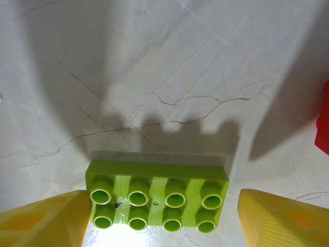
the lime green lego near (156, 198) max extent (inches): 2
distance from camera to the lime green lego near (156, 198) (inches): 4
